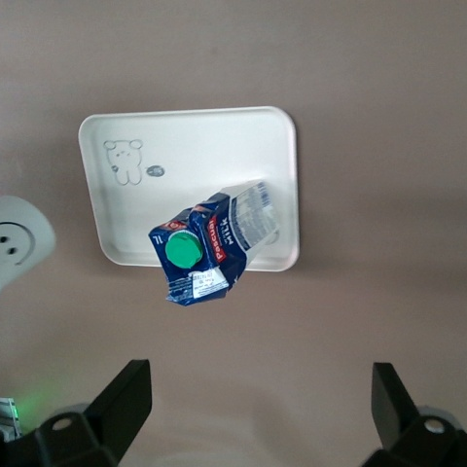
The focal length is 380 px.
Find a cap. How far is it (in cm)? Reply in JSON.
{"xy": [183, 248], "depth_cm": 34.8}
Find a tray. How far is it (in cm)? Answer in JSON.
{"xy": [181, 156], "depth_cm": 51.6}
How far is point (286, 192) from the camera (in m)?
0.498
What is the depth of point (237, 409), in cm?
63.9
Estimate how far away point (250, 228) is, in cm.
45.2
